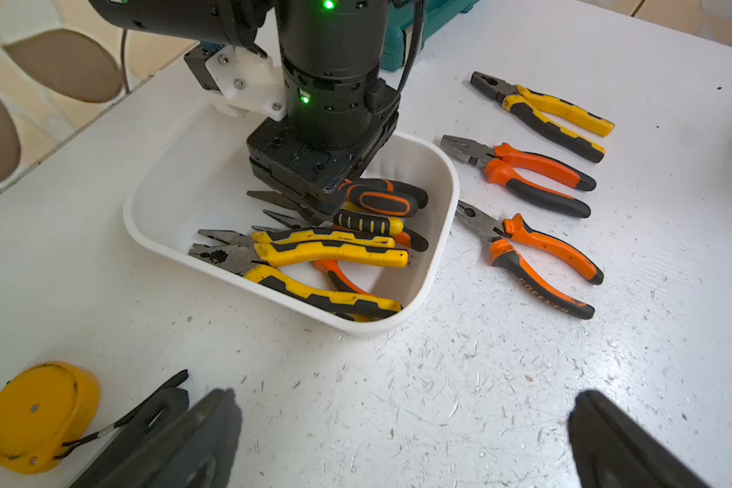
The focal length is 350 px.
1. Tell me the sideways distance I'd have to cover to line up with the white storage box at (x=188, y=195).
20.5 cm to the left
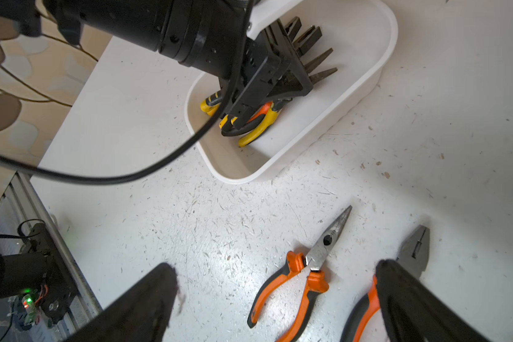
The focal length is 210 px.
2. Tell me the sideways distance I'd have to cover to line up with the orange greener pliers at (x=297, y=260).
2.7 cm to the right
